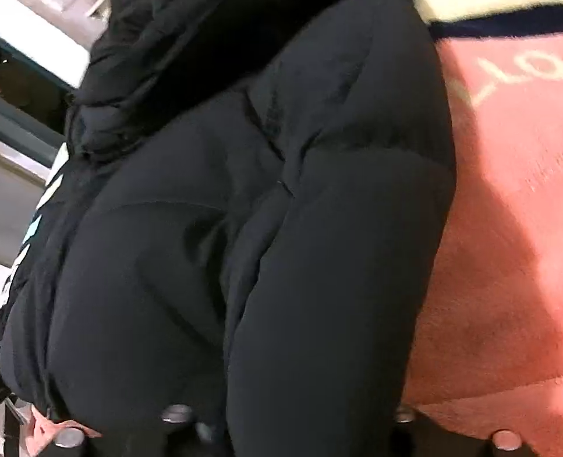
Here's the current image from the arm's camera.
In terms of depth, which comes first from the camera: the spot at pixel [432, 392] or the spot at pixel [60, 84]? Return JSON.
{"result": "spot at pixel [432, 392]"}

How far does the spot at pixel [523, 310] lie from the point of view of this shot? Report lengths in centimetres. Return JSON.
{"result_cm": 8.5}

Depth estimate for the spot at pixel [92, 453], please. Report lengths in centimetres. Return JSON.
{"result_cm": 6.3}

